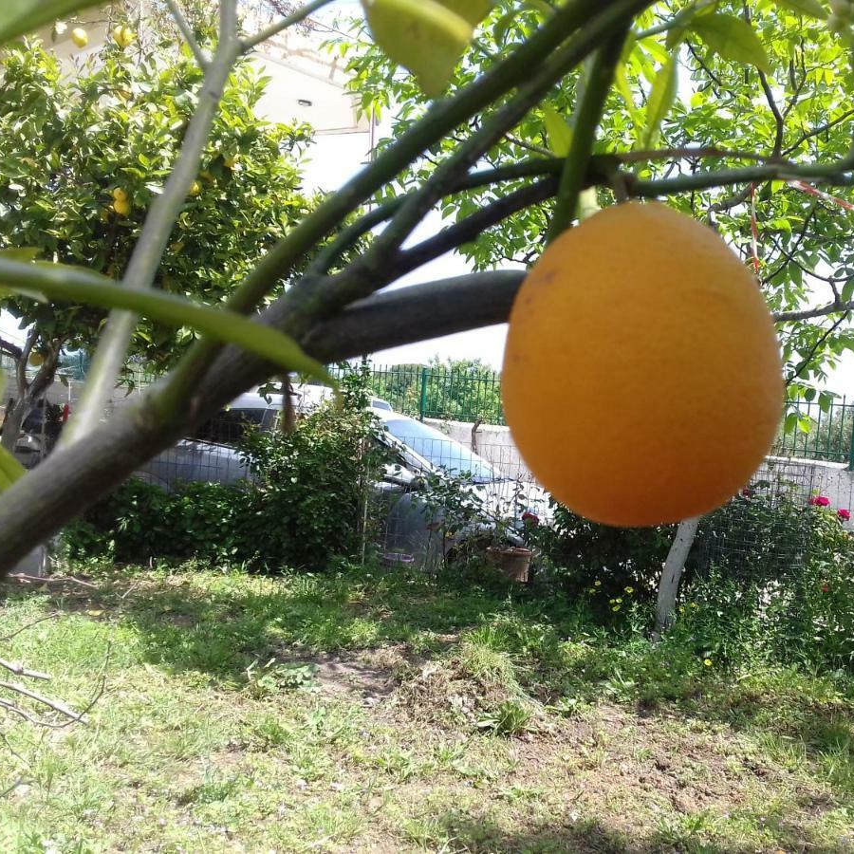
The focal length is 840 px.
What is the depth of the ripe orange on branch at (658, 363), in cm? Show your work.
Edge pixels: (642, 202), (642, 527)
True size ≈ 15.6 cm
Size in the image = 527 - 202 = 325 px
Distance = focal length × true size / size in the image = 840 × 15.6 / 325 = 40.3 cm
